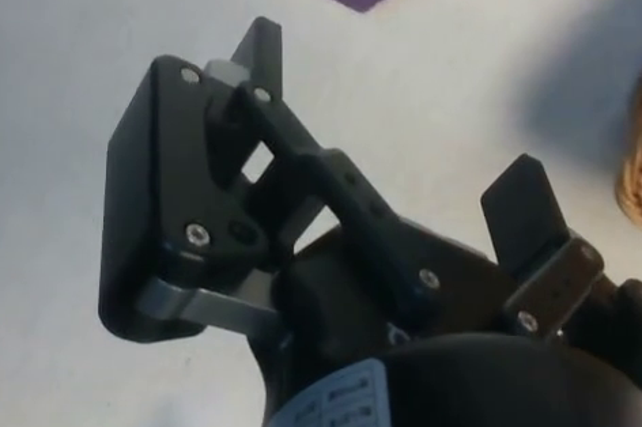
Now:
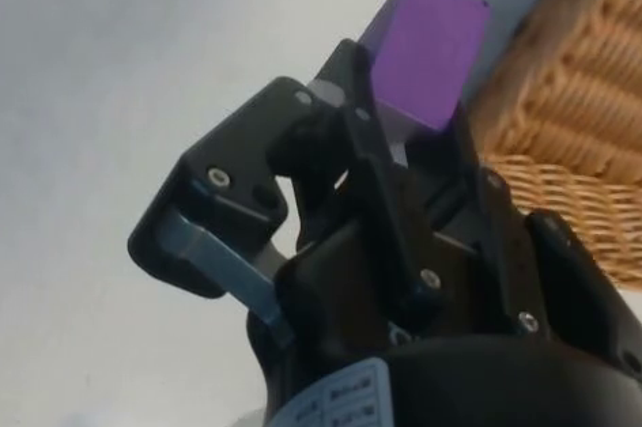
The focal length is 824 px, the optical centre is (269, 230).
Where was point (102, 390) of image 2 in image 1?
[202, 375]
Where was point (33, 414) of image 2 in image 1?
[126, 396]
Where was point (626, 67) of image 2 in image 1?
out of view
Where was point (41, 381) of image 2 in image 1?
[141, 359]
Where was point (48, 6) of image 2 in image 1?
out of view
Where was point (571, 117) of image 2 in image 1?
out of view
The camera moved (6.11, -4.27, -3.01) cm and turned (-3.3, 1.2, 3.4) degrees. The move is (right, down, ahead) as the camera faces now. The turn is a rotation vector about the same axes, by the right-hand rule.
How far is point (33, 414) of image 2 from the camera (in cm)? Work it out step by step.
In image 1: (126, 396)
Lens distortion: small
Corrected for the turn = (126, 396) rotated by (3.3, -1.2, -3.4) degrees = (118, 356)
Parallax in x = 118 - 33 = 85 px
Pixels from centre = 118 - 269 = -151 px
Depth = (focal length * move right - pixels from centre * move ahead) / parallax = (824 * 6.11 - (-151) * (-3.01)) / 85 = (5034.64 - 454.51) / 85 = 4580.13 / 85 = 53.9 cm
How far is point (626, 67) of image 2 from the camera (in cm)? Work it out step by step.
In image 1: out of view, so can't triangulate
Estimated depth ≈ 39.3 cm
